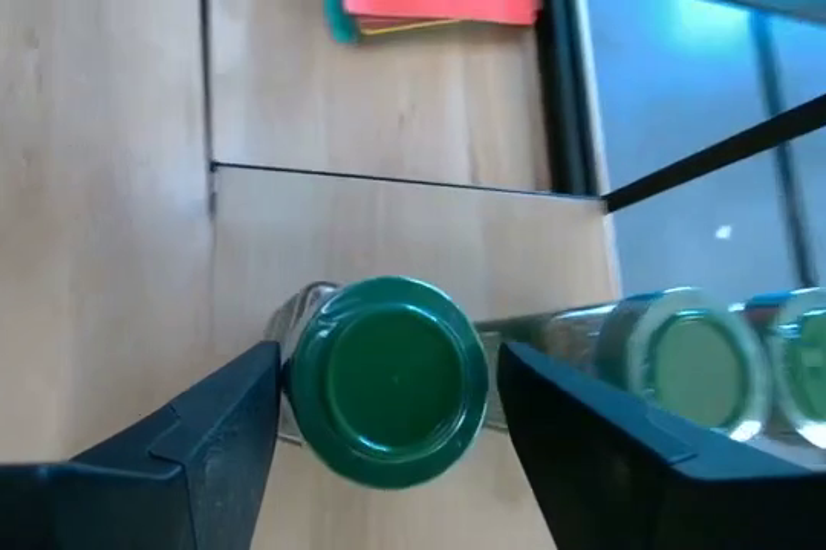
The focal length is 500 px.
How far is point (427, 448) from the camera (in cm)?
10.0
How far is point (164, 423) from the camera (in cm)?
6.8
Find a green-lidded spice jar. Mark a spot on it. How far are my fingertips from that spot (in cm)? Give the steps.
Where the fingertips would meet: pixel (395, 365), depth ~ 10.9 cm
Green-lidded spice jar: pixel (383, 349), depth ~ 10.1 cm
Ahead = object depth - fingertip depth = 10.1 - 10.9 = -0.8 cm
Right of the fingertips ~ -0.3 cm
Down from the fingertips ~ -0.5 cm
Distance = sqrt(ahead**2 + right**2 + down**2) = sqrt((-0.8)**2 + (-0.3)**2 + (-0.5)**2) = 1.0 cm
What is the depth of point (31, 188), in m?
0.232
